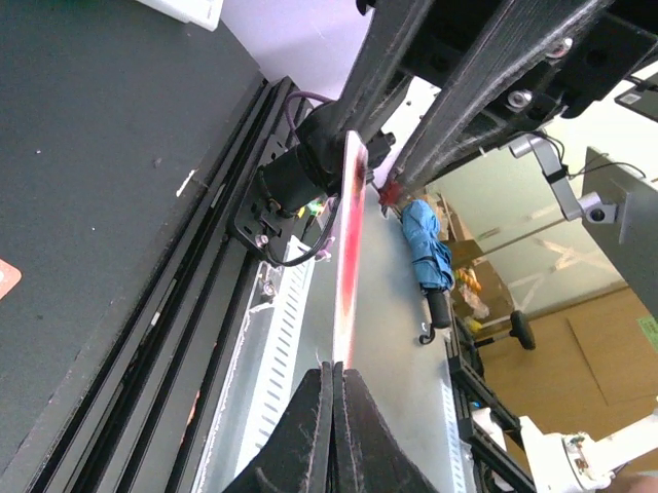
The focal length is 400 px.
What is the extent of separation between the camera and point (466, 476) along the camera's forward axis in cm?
58.9

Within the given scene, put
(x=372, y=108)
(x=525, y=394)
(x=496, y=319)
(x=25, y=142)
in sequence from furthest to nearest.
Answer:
(x=496, y=319)
(x=525, y=394)
(x=25, y=142)
(x=372, y=108)

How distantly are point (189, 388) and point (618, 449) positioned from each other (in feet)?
2.325

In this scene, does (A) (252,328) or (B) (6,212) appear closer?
(B) (6,212)

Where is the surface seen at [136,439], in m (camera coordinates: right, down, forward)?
(-0.117, 0.114, 0.240)

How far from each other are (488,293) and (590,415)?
3.965 feet

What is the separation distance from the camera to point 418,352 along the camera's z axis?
0.640 m

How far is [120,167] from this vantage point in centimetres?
31.6

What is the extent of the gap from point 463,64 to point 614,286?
435.0 centimetres

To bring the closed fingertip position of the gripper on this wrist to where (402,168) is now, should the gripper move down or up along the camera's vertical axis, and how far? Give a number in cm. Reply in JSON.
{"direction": "up", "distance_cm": 5.4}

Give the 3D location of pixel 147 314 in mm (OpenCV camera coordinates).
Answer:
(-130, 46, 286)

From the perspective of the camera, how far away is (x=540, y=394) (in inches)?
130.82

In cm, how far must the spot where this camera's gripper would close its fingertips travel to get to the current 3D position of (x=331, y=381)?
1.3

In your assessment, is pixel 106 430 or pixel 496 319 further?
pixel 496 319

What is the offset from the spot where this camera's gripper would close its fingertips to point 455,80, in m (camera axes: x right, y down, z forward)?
(0.030, -0.075, 0.003)

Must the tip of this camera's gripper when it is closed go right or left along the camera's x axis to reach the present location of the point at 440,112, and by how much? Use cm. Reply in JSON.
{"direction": "right", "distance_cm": 2.6}

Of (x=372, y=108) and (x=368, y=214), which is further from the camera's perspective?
(x=368, y=214)

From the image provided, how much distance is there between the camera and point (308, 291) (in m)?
0.456

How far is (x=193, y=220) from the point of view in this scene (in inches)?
14.24

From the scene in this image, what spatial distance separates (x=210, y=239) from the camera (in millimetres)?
363

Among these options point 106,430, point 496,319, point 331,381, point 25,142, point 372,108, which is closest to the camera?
point 331,381

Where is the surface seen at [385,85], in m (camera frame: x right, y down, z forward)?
(0.015, -0.045, 0.111)

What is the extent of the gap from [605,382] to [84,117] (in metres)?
3.848

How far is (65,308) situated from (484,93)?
0.251m

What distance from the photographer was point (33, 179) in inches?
10.03

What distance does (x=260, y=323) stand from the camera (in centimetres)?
36.6

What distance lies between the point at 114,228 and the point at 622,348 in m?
3.964
